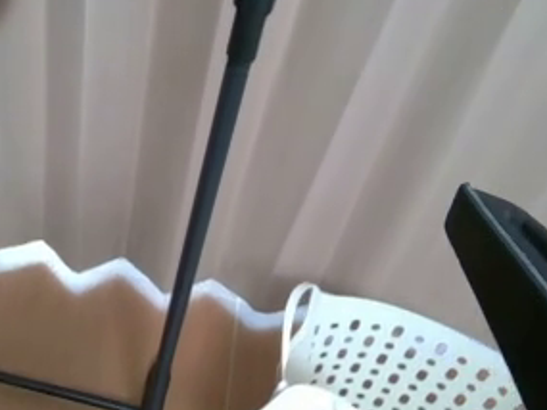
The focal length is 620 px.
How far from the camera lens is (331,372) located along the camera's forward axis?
1.060 meters

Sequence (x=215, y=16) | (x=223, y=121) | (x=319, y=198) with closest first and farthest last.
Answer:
1. (x=223, y=121)
2. (x=215, y=16)
3. (x=319, y=198)

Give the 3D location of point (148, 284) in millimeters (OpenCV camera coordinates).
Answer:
(-268, 171, 1314)

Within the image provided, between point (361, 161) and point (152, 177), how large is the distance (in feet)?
1.250

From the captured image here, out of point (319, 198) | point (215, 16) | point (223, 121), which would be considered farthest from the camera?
point (319, 198)

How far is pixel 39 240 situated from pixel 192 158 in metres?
0.436

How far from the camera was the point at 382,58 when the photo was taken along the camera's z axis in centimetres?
99.8

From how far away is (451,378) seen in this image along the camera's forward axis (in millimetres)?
1040

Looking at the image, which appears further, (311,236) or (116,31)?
(311,236)

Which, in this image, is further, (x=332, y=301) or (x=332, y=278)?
(x=332, y=278)

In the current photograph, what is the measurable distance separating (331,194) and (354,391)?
1.152 feet

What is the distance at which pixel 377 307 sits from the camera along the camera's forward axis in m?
1.002

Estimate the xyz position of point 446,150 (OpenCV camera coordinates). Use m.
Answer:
(0.277, -0.088, 1.085)

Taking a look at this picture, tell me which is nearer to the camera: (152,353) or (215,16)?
(215,16)

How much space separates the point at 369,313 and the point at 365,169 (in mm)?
278

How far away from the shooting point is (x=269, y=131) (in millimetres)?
1114

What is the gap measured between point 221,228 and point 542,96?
590 millimetres

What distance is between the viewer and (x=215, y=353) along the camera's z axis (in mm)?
1245

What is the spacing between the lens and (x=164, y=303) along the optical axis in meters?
1.300

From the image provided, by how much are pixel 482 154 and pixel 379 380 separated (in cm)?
41.4

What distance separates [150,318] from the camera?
1259 mm

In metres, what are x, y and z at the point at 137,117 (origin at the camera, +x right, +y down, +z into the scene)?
(-0.245, -0.156, 1.104)

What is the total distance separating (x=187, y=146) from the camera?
1081mm
